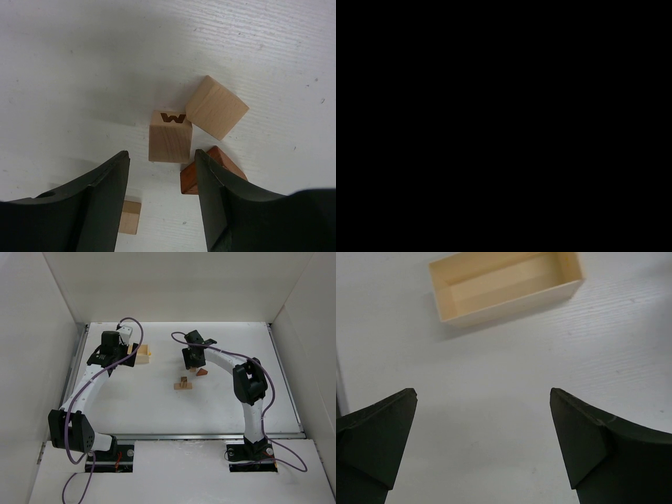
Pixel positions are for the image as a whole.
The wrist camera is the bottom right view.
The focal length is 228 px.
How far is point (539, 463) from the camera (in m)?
0.322
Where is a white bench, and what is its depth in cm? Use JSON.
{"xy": [494, 370], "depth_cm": 33.0}
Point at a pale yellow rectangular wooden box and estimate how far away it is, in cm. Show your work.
Location: (511, 304)
Edge pixels: (434, 295), (577, 255)
Apparent size = √((577 - 434)² + (295 - 255)²) = 148 px
Physical size ≈ 16.6 cm
Distance = focal length · physical size / apparent size = 228 · 16.6 / 148 = 25.6 cm
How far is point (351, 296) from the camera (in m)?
0.372
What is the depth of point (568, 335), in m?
0.309
